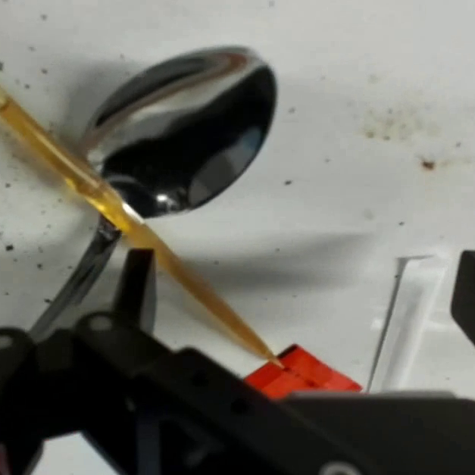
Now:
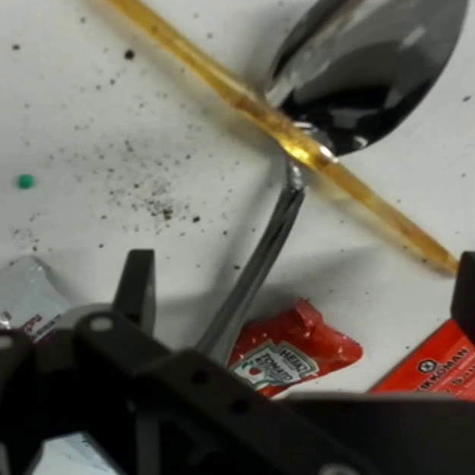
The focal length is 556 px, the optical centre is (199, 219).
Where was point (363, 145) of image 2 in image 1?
[182, 210]
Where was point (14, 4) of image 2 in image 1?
out of view
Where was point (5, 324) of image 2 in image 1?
out of view
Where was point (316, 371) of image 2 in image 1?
hidden
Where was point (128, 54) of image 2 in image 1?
out of view
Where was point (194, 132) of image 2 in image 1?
[16, 162]
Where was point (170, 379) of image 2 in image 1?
on the gripper
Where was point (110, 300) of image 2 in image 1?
out of view
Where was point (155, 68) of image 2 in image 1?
out of view
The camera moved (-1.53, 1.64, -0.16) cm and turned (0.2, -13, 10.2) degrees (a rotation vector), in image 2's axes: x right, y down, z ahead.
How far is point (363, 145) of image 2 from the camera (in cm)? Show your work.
Match in image 1: (182, 210)
Lens distortion: small
Without the rotation = (182, 210) rotated by (-0.2, 13, -10.2) degrees = (308, 204)
Parallax in y = 204 - 145 = 59 px
Pixels from centre = 204 - 219 = -15 px
Depth = (focal length * move down - pixels from centre * move ahead) / parallax = (556 * 1.64 - (-15) * (-0.16)) / 59 = (911.84 - 2.4) / 59 = 909.44 / 59 = 15.4 cm
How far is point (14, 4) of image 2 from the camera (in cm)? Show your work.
Match in image 1: out of view, so can't triangulate
Depth ~ 14.1 cm
